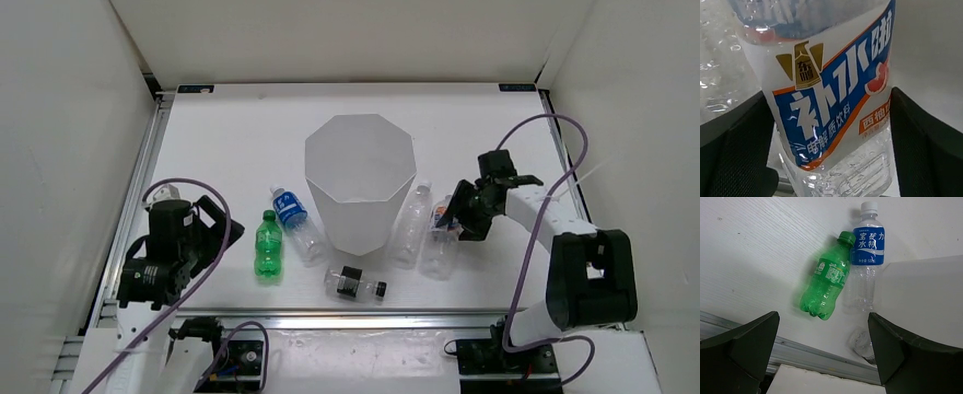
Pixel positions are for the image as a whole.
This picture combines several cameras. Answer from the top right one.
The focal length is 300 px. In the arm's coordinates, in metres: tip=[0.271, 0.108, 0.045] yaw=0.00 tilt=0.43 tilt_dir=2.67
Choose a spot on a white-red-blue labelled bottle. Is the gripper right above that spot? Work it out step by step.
White-red-blue labelled bottle: at (826, 62)
Spot straight below the gripper: (833, 93)
Error right in the image ≈ 0.008 m (as if seen from straight overhead; perspective puts the point's pixel left of the landing spot)
Error up in the image ≈ 0.042 m
Image right, in the arm's axes = (cos(yaw), sin(yaw)) = (cos(0.00), sin(0.00)) = (1.000, 0.000)
Image up, in the arm's axes = (-sin(yaw), cos(yaw)) = (0.000, 1.000)
Move = error right × image right + error up × image up = 0.008 × (1.000, 0.000) + 0.042 × (0.000, 1.000) = (0.008, 0.042) m
Target = tip + move = (0.271, 0.108) + (0.008, 0.042) = (0.279, 0.150) m
Distance to move = √(0.008² + 0.042²) = 0.043 m
Lined up (within 0.02 m)? 0.043 ≥ 0.02, so no
